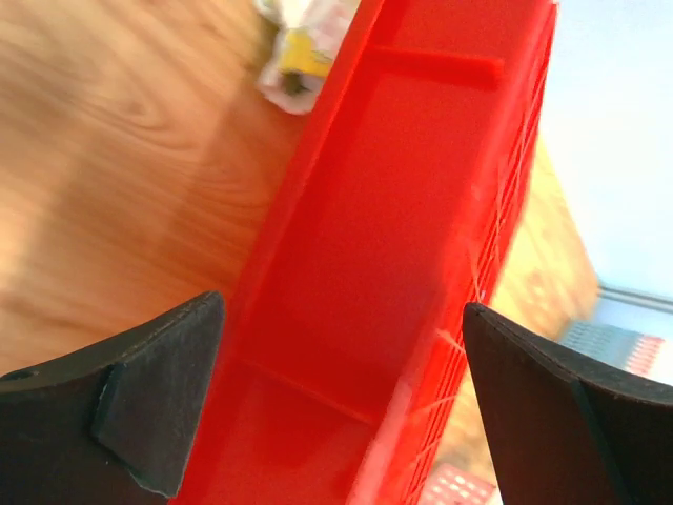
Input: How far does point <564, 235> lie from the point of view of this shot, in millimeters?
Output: It's about 717 mm away.
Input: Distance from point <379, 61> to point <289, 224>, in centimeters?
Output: Somewhere around 7.8 cm.
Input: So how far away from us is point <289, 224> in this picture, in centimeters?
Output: 16.4 cm, roughly.
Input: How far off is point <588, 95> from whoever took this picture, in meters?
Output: Roughly 0.501 m from the viewpoint.
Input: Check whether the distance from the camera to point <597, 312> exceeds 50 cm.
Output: yes
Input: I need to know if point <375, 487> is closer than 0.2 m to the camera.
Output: yes
